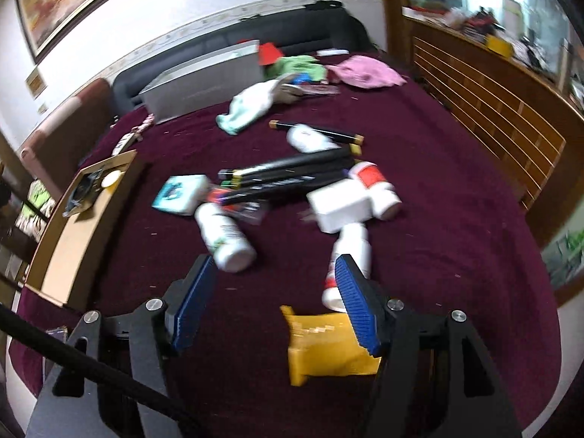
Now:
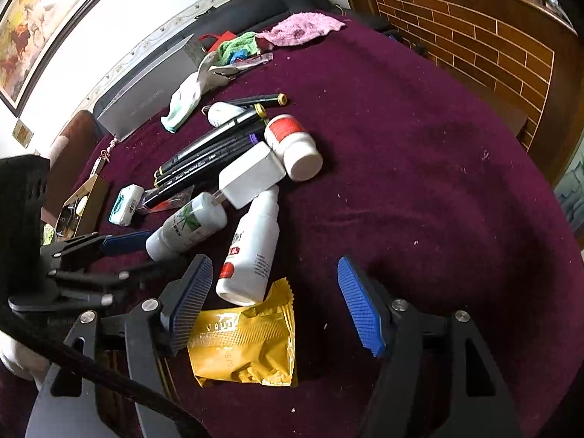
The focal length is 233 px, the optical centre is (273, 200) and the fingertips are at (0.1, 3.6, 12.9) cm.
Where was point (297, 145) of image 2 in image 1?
[385, 192]
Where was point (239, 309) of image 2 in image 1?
[338, 315]
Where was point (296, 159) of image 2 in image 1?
[386, 204]
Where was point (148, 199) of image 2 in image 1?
[225, 197]
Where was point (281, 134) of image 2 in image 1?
[371, 179]
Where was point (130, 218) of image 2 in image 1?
[193, 209]
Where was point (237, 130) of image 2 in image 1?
[330, 161]
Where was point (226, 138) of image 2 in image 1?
[317, 164]
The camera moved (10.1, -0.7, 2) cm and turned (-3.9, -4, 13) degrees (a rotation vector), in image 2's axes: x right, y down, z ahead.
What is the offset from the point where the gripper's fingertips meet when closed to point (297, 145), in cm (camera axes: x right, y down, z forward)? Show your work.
Match in image 1: (385, 192)
Lens distortion: too large to triangulate
Estimated depth ≈ 17.0 cm
Right of the camera = (x − centre x) × depth / focal length = (297 − 273) × 17.0 / 233 = 1.8 cm
Down from the camera = (y − centre y) × depth / focal length = (145 − 200) × 17.0 / 233 = -4.0 cm
From the fingertips = (right, down, depth) − fingertips = (1.8, -4.0, 17.0) − (0.1, 3.6, 12.9) = (1.7, -7.6, 4.1) cm
Would closing now pinch that exact spot? no
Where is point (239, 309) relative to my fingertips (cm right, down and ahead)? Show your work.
Match in image 1: (338, 315)
Lens distortion: too large to triangulate
Estimated depth ≈ 12.1 cm
Right of the camera ≈ -2.0 cm
Down from the camera ≈ 6.2 cm
From the fingertips = (right, down, depth) − fingertips = (-2.0, 6.2, 12.1) − (0.1, 3.6, 12.9) = (-2.1, 2.6, -0.8) cm
Would closing now pinch that exact spot? no
